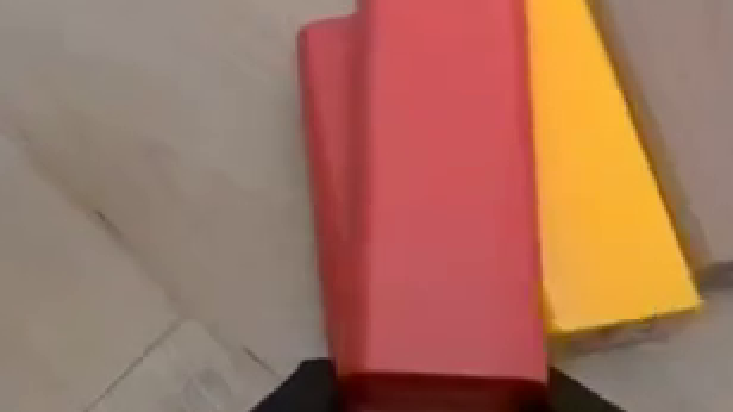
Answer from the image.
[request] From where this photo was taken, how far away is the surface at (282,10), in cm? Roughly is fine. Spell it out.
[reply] Fifteen centimetres.
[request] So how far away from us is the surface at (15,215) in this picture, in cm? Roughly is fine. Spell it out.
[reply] Thirteen centimetres.
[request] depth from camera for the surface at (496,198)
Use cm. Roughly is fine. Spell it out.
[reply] Ten centimetres.
